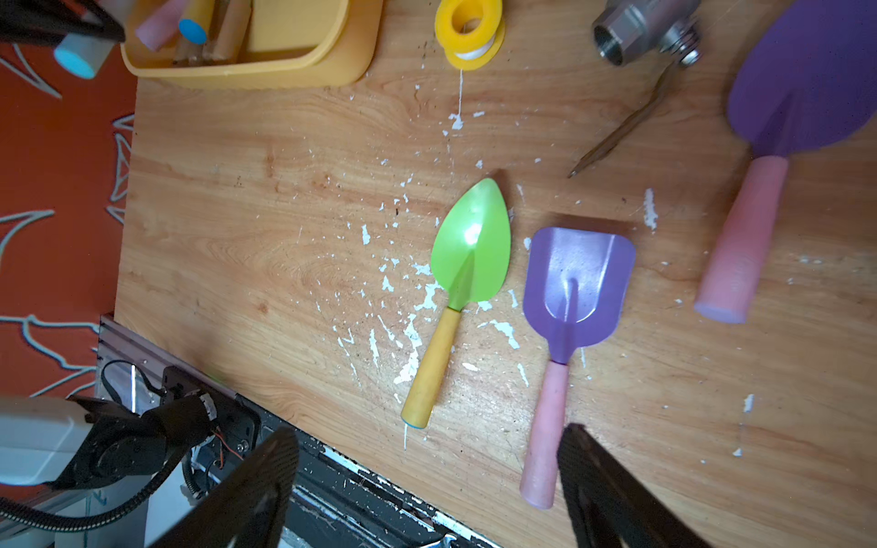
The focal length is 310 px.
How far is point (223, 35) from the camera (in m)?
0.37
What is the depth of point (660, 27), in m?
0.20
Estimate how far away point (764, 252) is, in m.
0.19
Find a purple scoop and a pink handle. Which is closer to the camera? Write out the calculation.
Purple scoop: at (580, 269), depth ≈ 24.1 cm
Pink handle: at (729, 282), depth ≈ 18.8 cm
Compare the depths: 18.8 < 24.1
Answer: pink handle
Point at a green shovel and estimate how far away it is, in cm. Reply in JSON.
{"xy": [473, 240], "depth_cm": 28.0}
